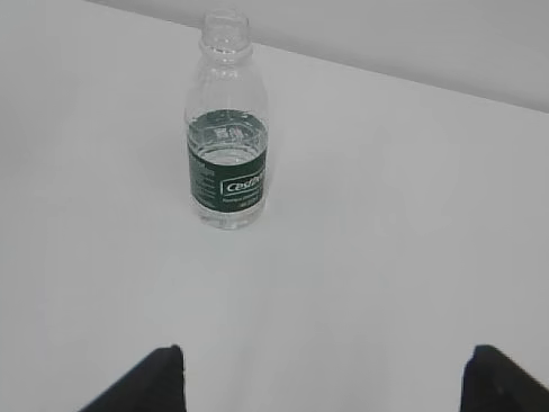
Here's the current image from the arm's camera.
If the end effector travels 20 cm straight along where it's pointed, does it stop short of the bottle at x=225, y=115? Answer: Yes
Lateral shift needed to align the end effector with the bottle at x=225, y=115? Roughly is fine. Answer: 6 cm to the left
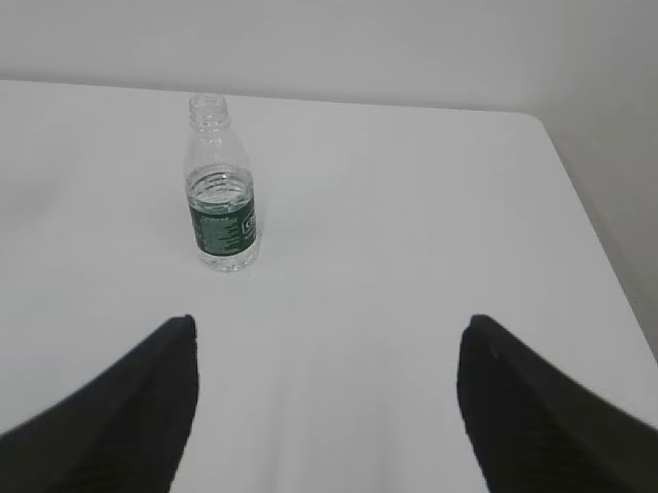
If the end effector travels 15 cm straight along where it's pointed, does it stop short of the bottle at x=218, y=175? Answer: Yes
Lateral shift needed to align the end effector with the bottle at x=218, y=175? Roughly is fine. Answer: 9 cm to the left
